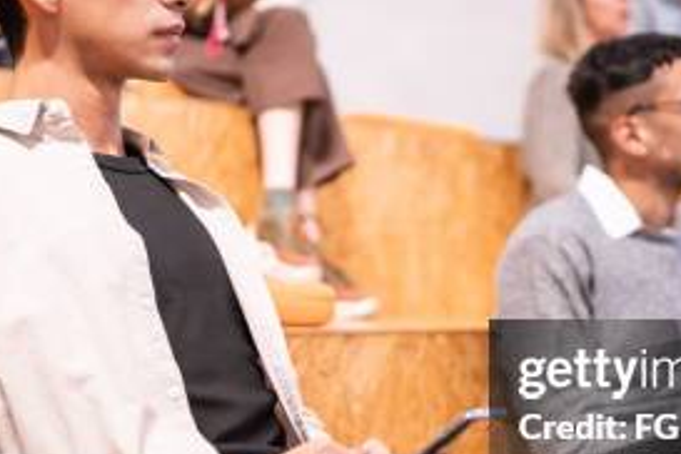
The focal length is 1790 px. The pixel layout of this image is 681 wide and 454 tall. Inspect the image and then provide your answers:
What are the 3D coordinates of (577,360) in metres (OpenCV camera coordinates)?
(0.33, 0.19, 2.48)

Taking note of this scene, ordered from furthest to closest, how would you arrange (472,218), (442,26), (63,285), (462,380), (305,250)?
1. (442,26)
2. (472,218)
3. (305,250)
4. (462,380)
5. (63,285)

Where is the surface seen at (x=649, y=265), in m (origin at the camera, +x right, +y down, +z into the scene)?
(0.48, 0.06, 2.75)

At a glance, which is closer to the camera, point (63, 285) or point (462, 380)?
point (63, 285)

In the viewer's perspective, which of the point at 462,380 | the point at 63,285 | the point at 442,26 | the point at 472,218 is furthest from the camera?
the point at 442,26

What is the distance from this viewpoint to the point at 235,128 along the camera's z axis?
12.6 ft

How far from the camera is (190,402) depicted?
1.76 metres

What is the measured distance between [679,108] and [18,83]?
4.69 ft

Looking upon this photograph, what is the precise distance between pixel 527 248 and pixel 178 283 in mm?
978

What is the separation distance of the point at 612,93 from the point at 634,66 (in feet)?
0.23

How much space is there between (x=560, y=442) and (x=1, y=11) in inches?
31.0

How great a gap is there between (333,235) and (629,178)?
138 cm

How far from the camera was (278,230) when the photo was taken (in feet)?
12.4

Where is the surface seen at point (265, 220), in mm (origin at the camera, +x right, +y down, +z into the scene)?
(-158, -13, 3798)

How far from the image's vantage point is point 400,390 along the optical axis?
2.81 meters

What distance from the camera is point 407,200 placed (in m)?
4.38

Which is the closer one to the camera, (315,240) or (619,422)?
(619,422)

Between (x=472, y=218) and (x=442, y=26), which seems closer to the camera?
(x=472, y=218)

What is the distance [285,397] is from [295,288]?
3.38 ft

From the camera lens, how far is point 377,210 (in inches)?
170

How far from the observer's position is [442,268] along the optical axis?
174 inches

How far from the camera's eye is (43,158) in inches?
71.4

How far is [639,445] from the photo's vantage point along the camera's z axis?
5.23 feet
